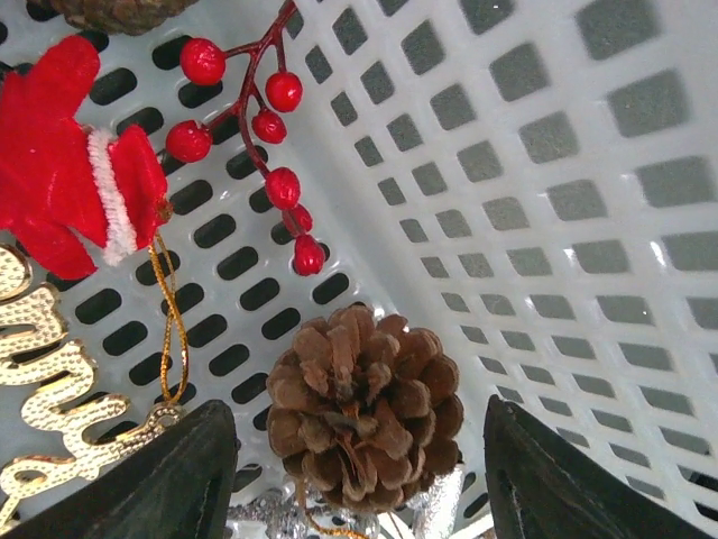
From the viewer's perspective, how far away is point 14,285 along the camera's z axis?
3.57 inches

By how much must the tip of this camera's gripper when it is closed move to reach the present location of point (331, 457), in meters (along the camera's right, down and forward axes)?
(-0.007, 0.007, 0.001)

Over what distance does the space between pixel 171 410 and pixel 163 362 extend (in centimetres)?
1.2

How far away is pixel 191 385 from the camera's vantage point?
11.0cm

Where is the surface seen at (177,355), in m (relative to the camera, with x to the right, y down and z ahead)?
(-0.045, 0.020, 0.107)

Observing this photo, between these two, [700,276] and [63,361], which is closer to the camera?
[700,276]

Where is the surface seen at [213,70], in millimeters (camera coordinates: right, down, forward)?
(-29, -39, 85)

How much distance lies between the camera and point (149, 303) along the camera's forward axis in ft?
0.341

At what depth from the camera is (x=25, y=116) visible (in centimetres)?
7.8

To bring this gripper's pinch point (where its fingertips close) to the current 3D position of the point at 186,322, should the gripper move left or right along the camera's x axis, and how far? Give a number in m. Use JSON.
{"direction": "left", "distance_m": 0.043}

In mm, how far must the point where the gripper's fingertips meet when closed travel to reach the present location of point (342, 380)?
11

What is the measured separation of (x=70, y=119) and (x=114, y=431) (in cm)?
7.2

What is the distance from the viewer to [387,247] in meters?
0.120

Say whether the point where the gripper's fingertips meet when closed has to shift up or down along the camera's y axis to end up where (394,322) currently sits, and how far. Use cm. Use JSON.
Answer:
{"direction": "up", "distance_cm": 2.1}

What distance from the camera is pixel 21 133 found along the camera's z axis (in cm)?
7.8

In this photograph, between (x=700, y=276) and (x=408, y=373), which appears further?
(x=408, y=373)

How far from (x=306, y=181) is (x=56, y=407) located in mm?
78

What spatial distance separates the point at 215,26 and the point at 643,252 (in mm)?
101

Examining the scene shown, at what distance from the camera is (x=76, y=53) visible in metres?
0.077

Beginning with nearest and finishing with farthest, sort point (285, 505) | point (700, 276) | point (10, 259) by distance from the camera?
point (700, 276), point (10, 259), point (285, 505)

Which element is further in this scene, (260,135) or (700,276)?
(260,135)

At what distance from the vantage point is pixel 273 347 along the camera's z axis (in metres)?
0.115

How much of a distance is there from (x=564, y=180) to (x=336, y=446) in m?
0.070

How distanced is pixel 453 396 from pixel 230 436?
52 mm

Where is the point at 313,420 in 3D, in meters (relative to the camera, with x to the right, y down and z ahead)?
(-0.010, 0.032, 0.096)

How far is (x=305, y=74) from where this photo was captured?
104 millimetres

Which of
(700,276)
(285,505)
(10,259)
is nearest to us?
(700,276)
